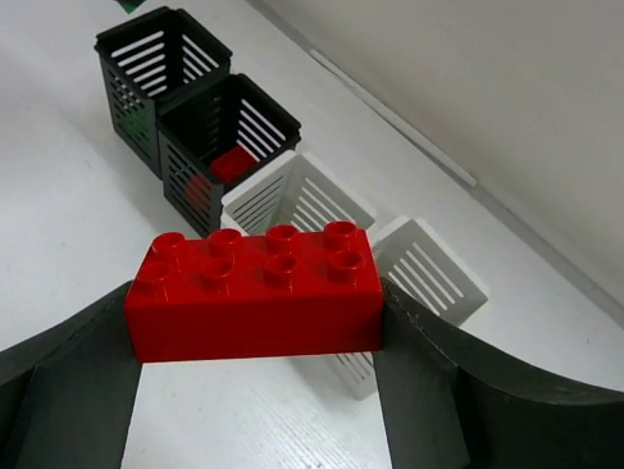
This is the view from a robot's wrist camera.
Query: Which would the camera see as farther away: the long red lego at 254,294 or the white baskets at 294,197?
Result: white baskets
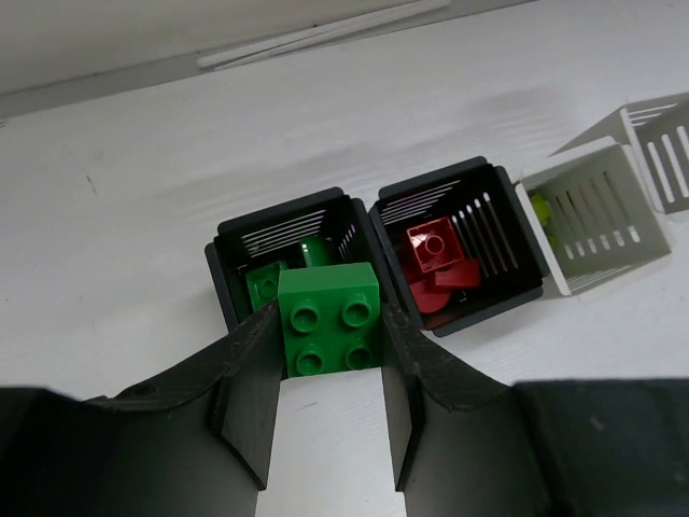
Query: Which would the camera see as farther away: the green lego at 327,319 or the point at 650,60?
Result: point at 650,60
